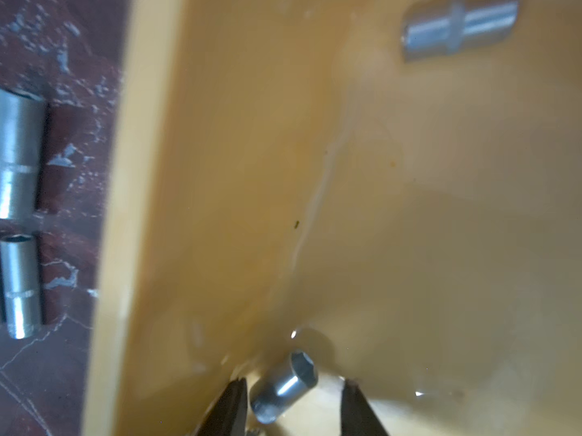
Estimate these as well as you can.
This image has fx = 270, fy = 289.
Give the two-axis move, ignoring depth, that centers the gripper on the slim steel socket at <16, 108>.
4.0 inches to the left and 3.3 inches up
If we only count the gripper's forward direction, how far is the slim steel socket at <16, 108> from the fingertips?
1.8 inches
